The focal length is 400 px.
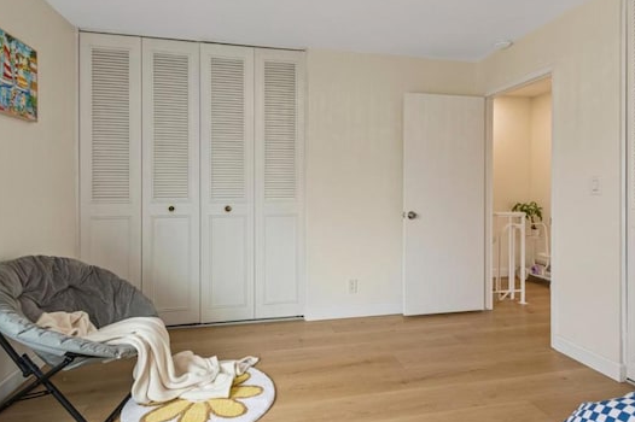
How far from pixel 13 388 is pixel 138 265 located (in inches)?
43.4

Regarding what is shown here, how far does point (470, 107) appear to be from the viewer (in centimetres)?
350

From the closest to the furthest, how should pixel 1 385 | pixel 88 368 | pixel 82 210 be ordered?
1. pixel 1 385
2. pixel 88 368
3. pixel 82 210

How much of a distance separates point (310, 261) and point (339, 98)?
141 centimetres

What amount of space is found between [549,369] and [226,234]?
2.48m

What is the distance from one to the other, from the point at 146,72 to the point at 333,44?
4.89 ft

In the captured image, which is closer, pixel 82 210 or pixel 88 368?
pixel 88 368

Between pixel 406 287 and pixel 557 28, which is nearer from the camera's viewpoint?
pixel 557 28

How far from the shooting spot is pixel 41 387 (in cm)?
234

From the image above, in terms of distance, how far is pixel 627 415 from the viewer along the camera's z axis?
43.3 inches

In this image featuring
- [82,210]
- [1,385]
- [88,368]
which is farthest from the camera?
[82,210]

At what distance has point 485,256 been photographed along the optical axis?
3.65 m

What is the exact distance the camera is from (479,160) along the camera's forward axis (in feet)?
11.7

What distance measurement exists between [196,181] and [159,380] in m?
1.63

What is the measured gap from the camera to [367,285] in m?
3.52

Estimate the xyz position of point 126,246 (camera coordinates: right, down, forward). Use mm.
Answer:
(-1481, 274, 3171)

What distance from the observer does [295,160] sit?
11.2 feet

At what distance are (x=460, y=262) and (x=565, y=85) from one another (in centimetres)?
166

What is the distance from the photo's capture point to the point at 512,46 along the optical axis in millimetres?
3128

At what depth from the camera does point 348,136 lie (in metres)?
3.42

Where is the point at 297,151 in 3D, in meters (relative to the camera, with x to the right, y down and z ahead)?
(-0.17, -0.51, 3.40)

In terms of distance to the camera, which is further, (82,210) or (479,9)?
(82,210)

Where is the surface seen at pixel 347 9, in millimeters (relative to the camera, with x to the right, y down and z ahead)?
(197, -1328, 2595)
